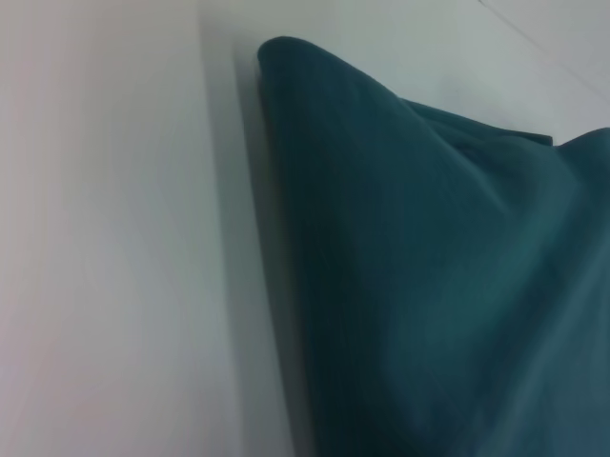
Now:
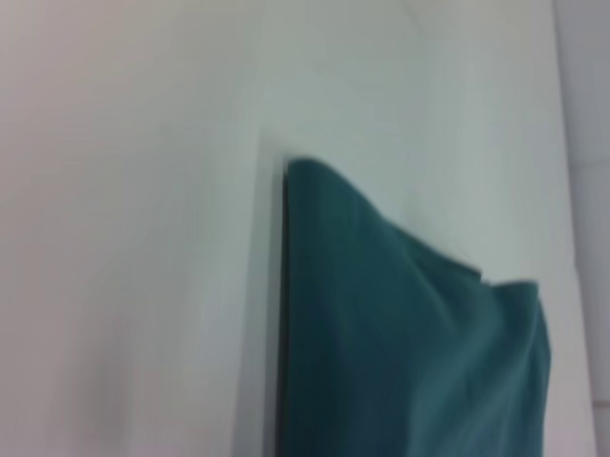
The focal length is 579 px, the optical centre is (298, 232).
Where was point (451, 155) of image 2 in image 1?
[436, 66]
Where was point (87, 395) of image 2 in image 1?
out of view
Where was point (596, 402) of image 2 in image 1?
out of view
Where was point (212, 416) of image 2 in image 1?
out of view
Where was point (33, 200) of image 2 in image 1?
out of view
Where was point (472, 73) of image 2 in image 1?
out of view
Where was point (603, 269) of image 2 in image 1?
out of view
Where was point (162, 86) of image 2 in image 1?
out of view
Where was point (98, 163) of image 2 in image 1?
out of view
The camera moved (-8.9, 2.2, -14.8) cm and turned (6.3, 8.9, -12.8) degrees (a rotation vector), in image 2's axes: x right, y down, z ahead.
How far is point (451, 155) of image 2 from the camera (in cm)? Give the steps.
Match in image 1: (436, 66)
Lens distortion: small
Without the rotation = (436, 66) rotated by (-6.3, -8.9, 12.8) degrees = (367, 159)
Parallax in x = 367 − 451 = -84 px
Pixels from centre = 367 − 298 = 69 px
Depth = (focal length × move right − pixels from centre × move ahead) ÷ parallax = (579 × (-8.9) − 69 × (-14.8)) ÷ (-84) = (-5153.1 − (-1021.2)) ÷ (-84) = -4131.9 ÷ (-84) = 49.2 cm
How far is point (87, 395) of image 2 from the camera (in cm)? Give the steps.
Match in image 1: out of view, so can't triangulate
Depth ≈ 18.3 cm
